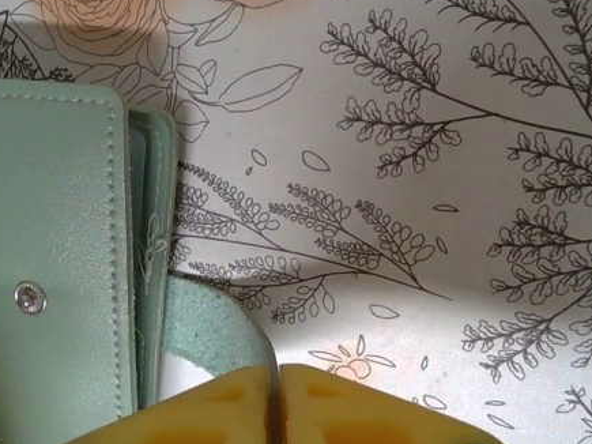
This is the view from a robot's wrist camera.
measured depth of the spot at pixel <191, 367>: 13.7 cm
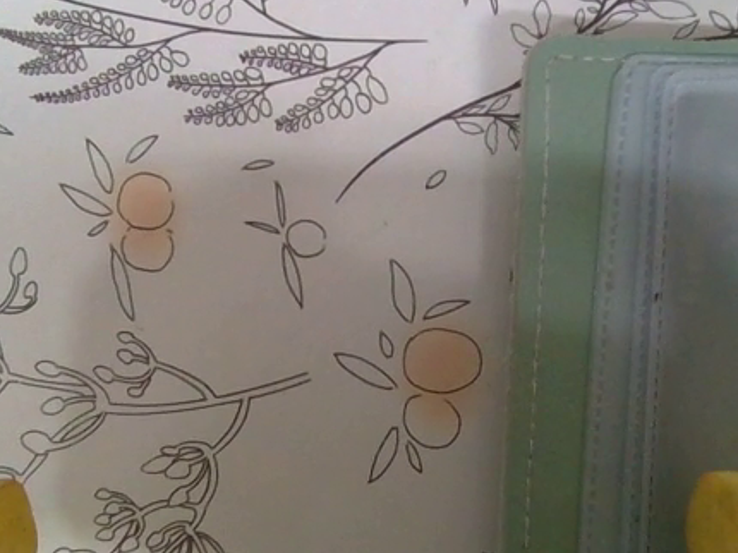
measured depth of the spot at pixel <575, 121>: 10.2 cm
